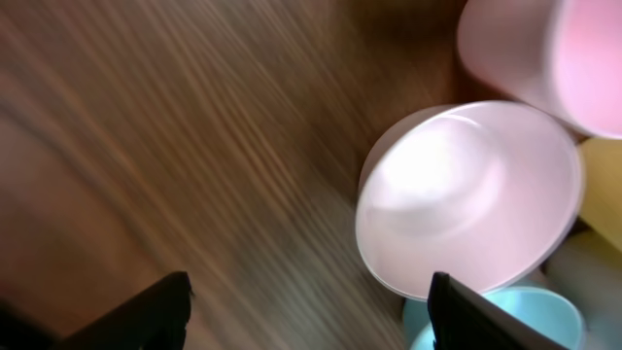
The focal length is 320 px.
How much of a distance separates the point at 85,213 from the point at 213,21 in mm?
153

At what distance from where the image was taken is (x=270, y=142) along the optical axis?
200 mm

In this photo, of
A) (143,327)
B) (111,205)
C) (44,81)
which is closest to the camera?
(143,327)

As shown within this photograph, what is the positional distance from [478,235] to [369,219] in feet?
0.242

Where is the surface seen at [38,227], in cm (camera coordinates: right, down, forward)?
(-18.7, 3.5, 21.3)

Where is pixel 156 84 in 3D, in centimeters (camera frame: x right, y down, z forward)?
(-9.0, -5.3, 18.2)

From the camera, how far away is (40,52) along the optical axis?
0.172 meters

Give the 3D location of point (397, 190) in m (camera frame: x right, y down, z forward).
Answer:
(0.059, 0.010, 0.218)

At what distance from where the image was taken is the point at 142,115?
0.188 metres

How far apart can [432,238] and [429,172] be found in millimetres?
48

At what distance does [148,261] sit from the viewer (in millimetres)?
229

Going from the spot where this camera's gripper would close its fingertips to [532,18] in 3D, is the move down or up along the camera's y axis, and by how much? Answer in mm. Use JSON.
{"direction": "up", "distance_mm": 91}

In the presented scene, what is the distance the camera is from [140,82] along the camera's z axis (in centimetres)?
18.1

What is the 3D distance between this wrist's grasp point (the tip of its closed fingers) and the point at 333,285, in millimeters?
164

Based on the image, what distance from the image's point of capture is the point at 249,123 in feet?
0.639

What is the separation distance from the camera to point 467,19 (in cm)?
16.7

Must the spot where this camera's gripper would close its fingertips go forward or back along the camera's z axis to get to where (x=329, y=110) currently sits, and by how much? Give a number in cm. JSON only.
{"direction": "forward", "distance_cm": 9.9}

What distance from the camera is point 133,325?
0.067 meters

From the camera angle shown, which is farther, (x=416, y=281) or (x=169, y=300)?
(x=416, y=281)

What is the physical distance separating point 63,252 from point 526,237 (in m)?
0.315

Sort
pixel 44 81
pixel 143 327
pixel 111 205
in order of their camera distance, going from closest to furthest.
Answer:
1. pixel 143 327
2. pixel 44 81
3. pixel 111 205

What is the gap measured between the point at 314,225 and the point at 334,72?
105 millimetres

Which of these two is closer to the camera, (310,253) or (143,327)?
(143,327)

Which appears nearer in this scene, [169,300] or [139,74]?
[169,300]

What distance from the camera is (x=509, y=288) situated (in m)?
0.197

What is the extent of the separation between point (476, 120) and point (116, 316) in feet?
0.675

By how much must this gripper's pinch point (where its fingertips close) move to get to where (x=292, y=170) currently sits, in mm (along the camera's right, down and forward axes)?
(-12, -37, 113)
